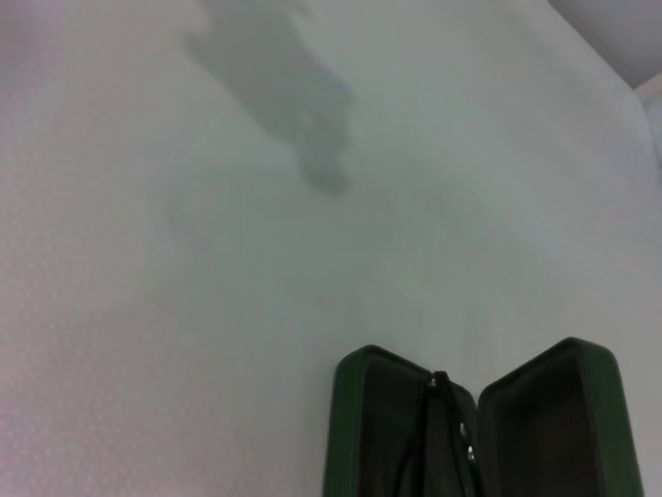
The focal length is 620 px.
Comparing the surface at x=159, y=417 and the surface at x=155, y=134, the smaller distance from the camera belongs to the surface at x=159, y=417.
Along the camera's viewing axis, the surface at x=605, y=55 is 0.614 meters out.
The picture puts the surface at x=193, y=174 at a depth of 0.230 meters.
